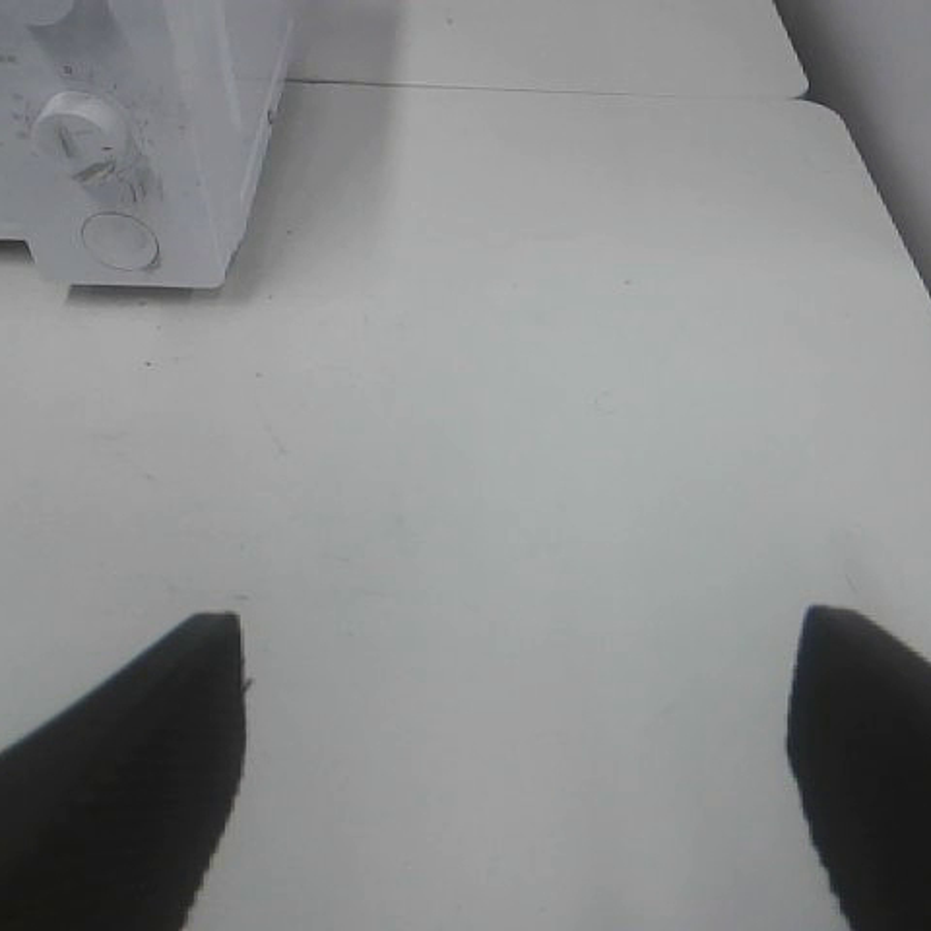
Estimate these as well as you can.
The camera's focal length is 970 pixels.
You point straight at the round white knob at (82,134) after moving 184 mm to the left and 40 mm up.
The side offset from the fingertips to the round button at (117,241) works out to 194 mm to the left.
